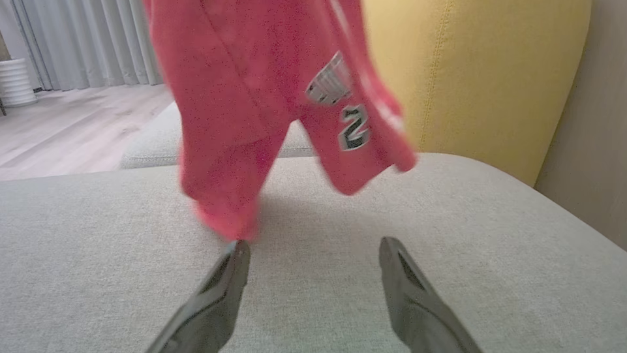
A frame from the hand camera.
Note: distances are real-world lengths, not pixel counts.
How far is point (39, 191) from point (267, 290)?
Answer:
Roughly 34 cm
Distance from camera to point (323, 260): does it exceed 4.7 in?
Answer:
Yep
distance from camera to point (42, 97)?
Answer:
Roughly 309 cm
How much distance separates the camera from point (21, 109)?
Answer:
Roughly 269 cm
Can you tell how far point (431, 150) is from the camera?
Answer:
Roughly 65 cm
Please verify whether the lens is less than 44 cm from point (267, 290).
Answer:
Yep
